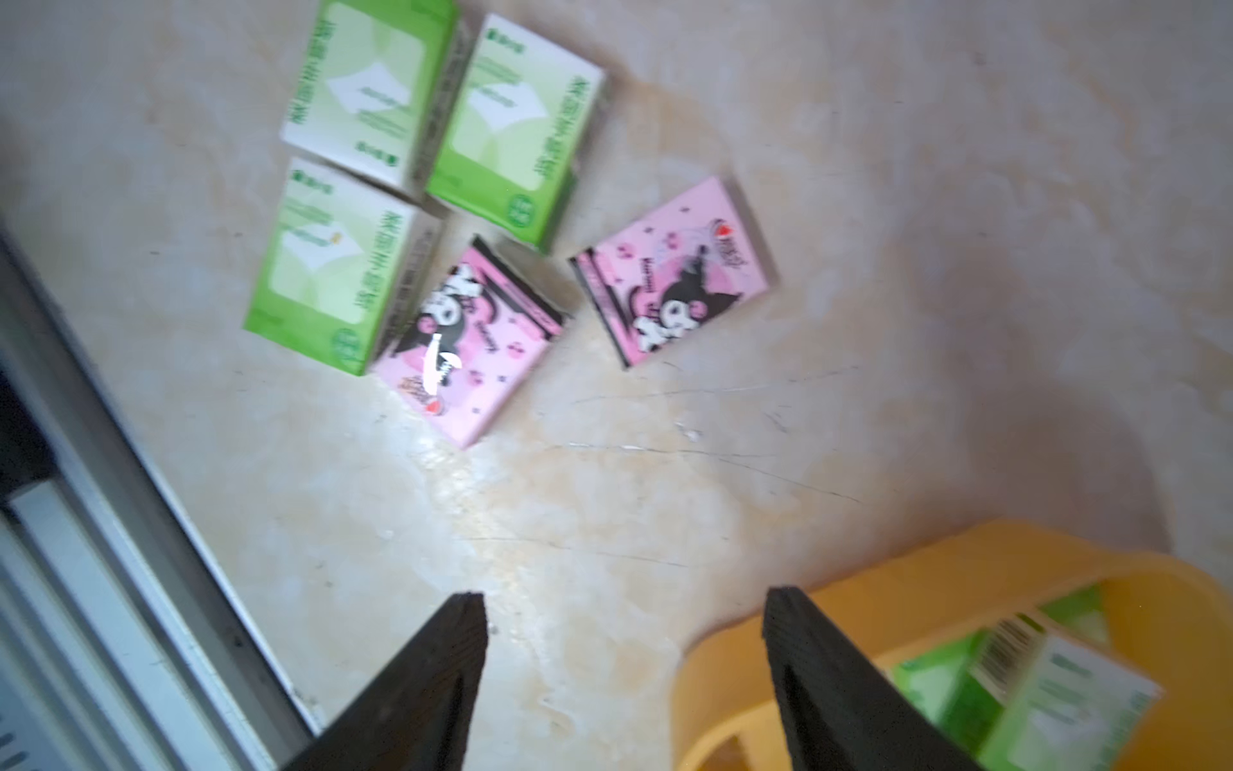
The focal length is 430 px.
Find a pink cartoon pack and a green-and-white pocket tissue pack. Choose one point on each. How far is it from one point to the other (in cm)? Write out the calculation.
Pink cartoon pack: pixel (661, 277), depth ~ 19.2 cm
Green-and-white pocket tissue pack: pixel (387, 49), depth ~ 17.4 cm
Gap across the image ~ 13.9 cm
Depth gap = 19.2 - 17.4 = 1.8 cm
Distance = sqrt(gap across the image**2 + depth gap**2) = sqrt(13.9**2 + 1.8**2) = 14.0 cm
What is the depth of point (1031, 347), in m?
0.23
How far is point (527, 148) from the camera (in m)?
0.18
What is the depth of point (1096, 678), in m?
0.18
